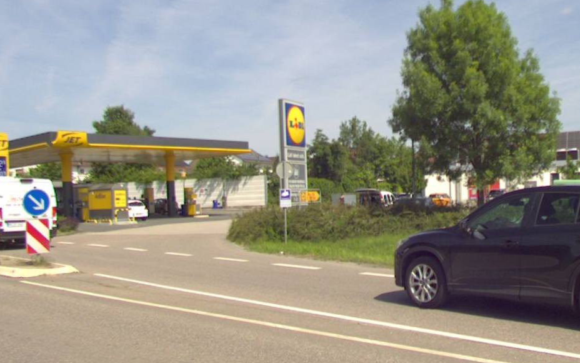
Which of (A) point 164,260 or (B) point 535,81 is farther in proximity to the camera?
(B) point 535,81

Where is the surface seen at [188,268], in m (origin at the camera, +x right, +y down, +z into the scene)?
(-2.45, 2.08, 15.63)

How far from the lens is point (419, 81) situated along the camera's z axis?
20.0m

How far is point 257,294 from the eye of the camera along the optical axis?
412 inches

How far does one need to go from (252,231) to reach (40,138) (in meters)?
24.0

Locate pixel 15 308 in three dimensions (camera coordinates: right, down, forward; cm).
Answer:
(-409, 188, 989)

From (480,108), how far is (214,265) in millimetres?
9209

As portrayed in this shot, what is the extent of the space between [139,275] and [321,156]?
6368cm

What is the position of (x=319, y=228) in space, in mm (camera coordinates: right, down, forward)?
(1062, 1579, 21812)

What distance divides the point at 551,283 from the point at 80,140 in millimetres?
39842

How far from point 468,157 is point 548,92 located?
3491mm

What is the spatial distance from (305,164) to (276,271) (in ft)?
52.3

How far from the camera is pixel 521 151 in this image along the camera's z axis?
1966cm

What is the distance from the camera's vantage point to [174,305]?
968 cm

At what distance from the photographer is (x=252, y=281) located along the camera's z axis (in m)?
12.6

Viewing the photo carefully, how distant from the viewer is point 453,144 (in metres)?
19.5

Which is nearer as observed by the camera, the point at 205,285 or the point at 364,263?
the point at 205,285

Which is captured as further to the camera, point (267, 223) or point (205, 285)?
point (267, 223)

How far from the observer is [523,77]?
20.5 m

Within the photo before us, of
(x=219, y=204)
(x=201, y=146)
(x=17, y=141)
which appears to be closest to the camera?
(x=17, y=141)

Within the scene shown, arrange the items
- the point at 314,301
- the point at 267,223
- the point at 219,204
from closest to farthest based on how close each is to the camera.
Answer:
the point at 314,301
the point at 267,223
the point at 219,204

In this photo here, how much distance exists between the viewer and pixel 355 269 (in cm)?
1459

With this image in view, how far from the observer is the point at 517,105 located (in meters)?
18.9
